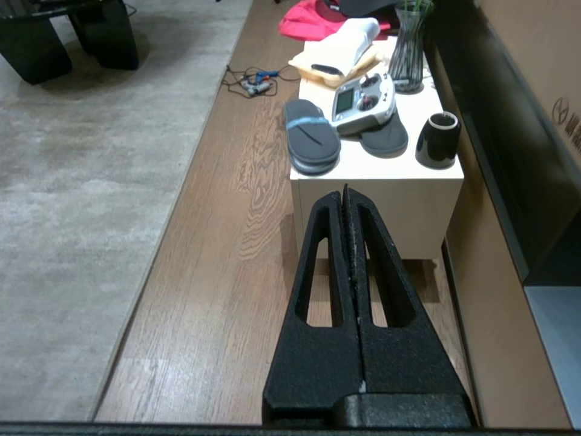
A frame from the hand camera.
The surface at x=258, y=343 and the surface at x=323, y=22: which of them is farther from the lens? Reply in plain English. It's the surface at x=323, y=22.
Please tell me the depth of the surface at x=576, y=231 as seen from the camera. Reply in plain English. It's about 57.4 cm away.
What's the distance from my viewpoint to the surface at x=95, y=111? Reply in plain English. The surface at x=95, y=111 sits about 182.5 cm away.
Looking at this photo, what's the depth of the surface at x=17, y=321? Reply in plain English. It's roughly 111.9 cm from the lens.
